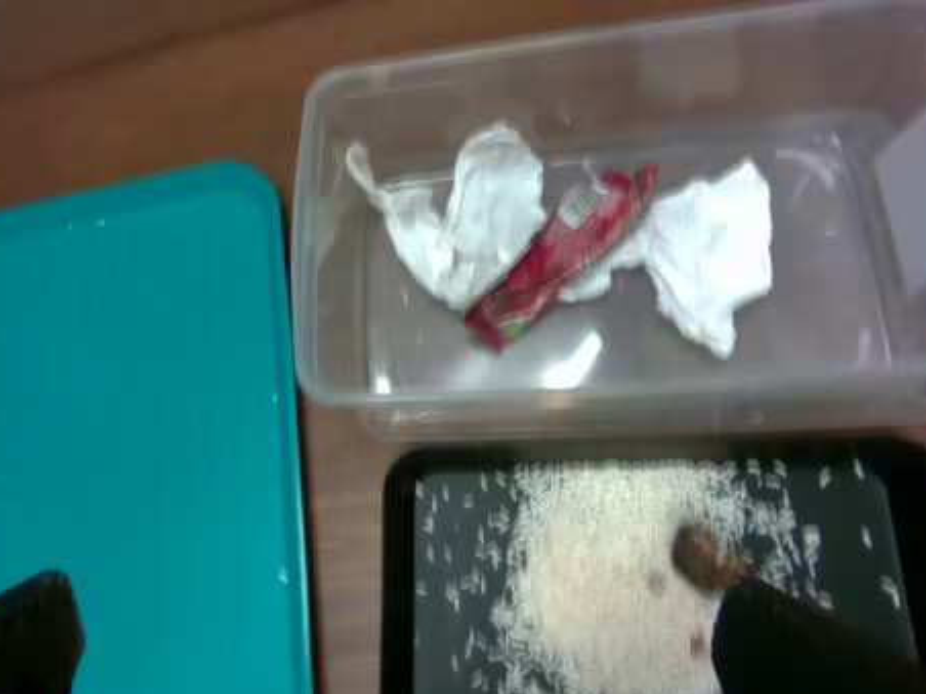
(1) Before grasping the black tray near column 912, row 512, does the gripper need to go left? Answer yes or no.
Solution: No.
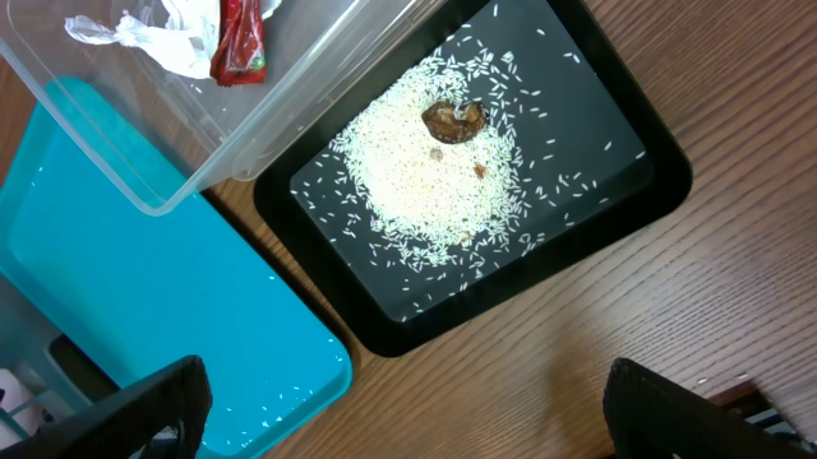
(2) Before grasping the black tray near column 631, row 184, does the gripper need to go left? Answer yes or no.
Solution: No.
